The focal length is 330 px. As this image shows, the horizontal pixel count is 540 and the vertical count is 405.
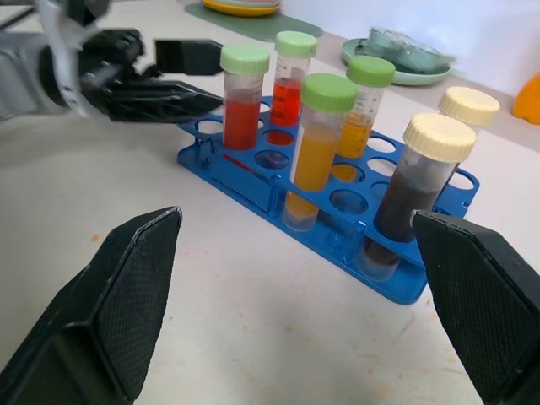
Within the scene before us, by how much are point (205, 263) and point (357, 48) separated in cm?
54.1

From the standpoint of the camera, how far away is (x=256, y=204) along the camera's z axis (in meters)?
0.272

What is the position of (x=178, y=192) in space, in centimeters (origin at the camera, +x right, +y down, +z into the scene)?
(-7.9, -0.8, 29.6)

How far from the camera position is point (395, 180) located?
193 mm

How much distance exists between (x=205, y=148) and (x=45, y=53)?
0.137 metres

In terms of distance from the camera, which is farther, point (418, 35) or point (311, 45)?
point (418, 35)

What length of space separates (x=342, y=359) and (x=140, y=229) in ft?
0.563

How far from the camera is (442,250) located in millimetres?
85

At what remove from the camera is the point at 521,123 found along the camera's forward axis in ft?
1.604

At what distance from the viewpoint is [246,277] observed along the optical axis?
239 mm

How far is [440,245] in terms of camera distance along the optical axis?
0.281 ft

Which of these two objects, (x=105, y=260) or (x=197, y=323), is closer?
(x=105, y=260)

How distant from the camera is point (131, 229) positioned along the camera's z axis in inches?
2.95

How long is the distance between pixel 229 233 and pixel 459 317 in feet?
0.675

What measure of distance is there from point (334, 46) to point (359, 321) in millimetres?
588

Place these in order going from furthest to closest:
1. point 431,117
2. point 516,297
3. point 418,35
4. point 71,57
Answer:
point 418,35, point 71,57, point 431,117, point 516,297

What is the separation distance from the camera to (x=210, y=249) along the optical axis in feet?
0.833

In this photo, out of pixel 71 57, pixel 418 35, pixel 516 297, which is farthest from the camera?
pixel 418 35

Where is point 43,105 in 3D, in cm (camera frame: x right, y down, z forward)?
(-18.0, -7.8, 26.4)

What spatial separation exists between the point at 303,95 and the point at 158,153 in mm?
187

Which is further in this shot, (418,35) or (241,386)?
(418,35)

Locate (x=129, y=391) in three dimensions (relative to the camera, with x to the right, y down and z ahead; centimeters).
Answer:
(-2.8, 3.8, 6.6)

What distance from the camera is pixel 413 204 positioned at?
18.9 cm
